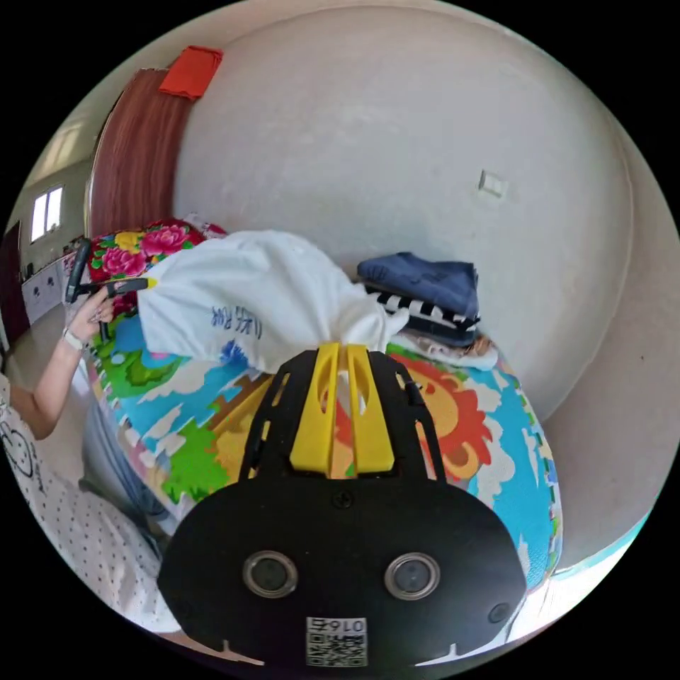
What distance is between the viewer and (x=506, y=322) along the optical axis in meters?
0.82

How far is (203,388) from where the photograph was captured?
35.8 centimetres

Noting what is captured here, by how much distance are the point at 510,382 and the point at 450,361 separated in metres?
0.26

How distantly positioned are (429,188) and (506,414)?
2.949ft

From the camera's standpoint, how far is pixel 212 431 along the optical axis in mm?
289

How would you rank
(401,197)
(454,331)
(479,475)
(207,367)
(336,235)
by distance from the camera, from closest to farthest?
(479,475) → (207,367) → (454,331) → (401,197) → (336,235)

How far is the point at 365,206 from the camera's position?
0.78 meters

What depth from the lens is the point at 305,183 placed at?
2.571ft

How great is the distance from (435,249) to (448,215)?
16.8cm

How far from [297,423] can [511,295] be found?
43.85 inches

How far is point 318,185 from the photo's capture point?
776 mm

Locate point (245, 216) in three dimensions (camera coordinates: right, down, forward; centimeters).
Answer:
(-56.4, -74.5, 93.8)

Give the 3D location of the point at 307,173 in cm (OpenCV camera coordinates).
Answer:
(-17.4, -83.6, 75.2)

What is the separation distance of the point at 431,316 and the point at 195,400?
0.64m

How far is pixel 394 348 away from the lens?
0.64m

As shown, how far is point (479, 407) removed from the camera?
0.44m

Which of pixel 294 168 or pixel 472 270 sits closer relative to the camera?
pixel 472 270

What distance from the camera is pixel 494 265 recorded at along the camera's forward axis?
0.72m

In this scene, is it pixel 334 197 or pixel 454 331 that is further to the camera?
pixel 334 197

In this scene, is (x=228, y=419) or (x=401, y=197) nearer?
(x=228, y=419)

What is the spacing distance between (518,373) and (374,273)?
107.2 centimetres

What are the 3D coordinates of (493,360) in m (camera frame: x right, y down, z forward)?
(0.500, 0.051, 0.554)

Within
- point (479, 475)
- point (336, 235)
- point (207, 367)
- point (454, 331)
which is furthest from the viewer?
point (336, 235)
